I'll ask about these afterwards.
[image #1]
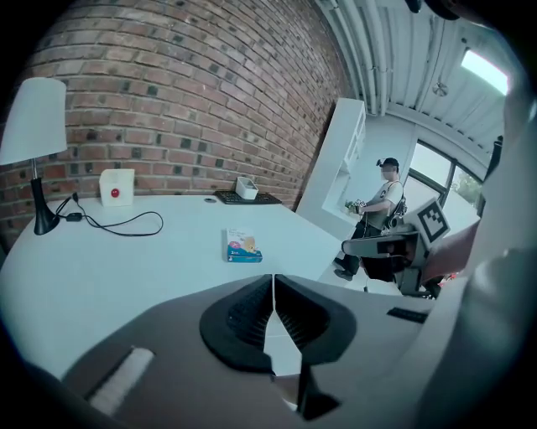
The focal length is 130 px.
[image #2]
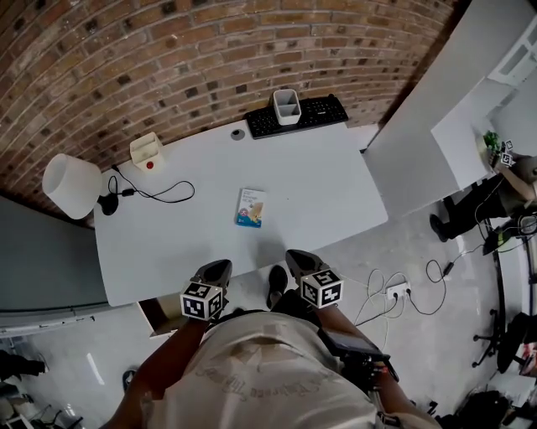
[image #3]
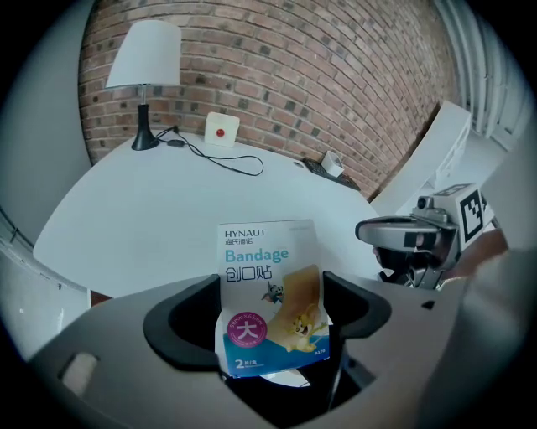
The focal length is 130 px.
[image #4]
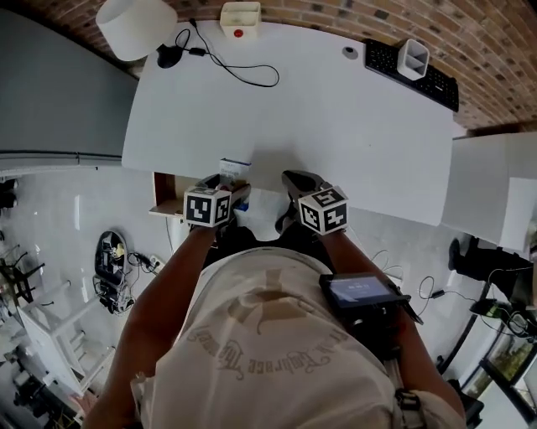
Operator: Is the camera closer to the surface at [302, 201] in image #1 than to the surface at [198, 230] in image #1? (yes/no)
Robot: no
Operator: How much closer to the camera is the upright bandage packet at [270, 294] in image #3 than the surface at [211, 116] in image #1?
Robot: 1.2 feet
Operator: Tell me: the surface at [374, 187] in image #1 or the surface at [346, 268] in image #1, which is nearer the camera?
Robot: the surface at [346, 268] in image #1
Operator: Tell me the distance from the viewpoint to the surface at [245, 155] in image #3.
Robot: 1.5 feet
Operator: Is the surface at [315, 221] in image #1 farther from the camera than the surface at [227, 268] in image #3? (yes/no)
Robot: yes
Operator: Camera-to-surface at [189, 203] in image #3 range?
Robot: 0.7 feet
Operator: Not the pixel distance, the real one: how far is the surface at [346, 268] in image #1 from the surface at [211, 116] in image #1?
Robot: 6.5 feet
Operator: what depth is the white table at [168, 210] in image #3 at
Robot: 0.6 feet
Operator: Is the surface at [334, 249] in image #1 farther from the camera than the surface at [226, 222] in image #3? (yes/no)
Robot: yes
